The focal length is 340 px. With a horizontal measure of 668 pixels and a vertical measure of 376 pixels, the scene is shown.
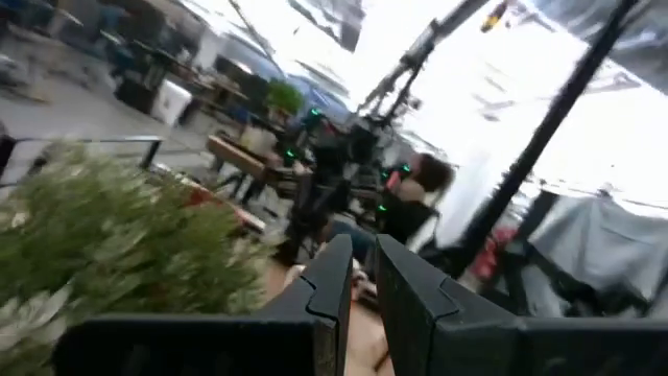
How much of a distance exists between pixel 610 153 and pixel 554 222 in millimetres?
1325

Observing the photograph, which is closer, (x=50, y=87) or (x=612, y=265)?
(x=612, y=265)

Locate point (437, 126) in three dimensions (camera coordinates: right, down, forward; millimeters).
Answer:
(1195, -753, 3974)

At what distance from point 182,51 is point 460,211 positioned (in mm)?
3928

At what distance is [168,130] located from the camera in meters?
4.258

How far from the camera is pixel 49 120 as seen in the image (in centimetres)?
302.4

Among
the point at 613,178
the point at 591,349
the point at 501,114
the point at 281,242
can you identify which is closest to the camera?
the point at 591,349

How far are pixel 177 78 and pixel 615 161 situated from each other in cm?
496.2

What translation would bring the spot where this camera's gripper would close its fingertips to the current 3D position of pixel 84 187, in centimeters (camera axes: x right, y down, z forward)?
(-11.3, -2.0, 2.7)

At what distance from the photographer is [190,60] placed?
13.870 ft

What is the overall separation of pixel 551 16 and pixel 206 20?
145.73 inches

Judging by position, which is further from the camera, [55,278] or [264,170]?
[264,170]

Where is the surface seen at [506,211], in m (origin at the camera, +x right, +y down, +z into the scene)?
(0.378, 0.045, 0.746)

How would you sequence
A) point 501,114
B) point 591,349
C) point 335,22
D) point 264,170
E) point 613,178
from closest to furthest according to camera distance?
point 591,349, point 264,170, point 613,178, point 501,114, point 335,22

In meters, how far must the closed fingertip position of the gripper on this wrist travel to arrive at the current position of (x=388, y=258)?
0.023

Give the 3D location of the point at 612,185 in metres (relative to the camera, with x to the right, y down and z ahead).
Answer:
(2.690, -0.054, 3.260)

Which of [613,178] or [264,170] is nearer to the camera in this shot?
[264,170]

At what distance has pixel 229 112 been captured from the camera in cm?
430.2

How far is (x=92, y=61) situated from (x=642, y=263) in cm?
547.9

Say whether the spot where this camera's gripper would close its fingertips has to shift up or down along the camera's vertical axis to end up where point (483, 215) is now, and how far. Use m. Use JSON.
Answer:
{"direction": "down", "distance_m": 0.036}

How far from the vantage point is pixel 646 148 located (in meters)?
3.161

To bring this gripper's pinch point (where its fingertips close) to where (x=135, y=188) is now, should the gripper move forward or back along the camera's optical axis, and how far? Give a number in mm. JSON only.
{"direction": "forward", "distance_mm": 33}

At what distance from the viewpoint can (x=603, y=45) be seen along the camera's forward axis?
72.8 cm

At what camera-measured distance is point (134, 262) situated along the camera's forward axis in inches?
5.12

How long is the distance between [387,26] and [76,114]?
3449 millimetres

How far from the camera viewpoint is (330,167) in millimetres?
584

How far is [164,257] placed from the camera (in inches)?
5.61
